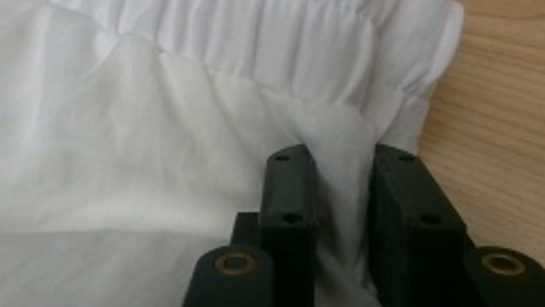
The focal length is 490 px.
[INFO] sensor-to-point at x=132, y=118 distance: 115 millimeters
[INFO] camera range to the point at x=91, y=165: 110 millimeters
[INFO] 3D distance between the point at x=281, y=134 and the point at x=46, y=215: 53 millimeters
